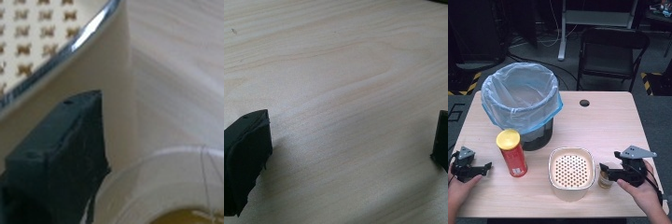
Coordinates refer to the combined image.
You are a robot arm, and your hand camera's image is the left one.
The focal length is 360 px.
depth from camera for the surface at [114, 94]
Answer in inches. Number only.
6.0
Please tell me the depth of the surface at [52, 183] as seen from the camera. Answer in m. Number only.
0.072
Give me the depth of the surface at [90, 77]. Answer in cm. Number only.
13.0
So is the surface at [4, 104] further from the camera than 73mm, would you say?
Yes
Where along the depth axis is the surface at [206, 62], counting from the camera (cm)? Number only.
26.7
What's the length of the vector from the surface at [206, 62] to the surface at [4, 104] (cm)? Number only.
19.1
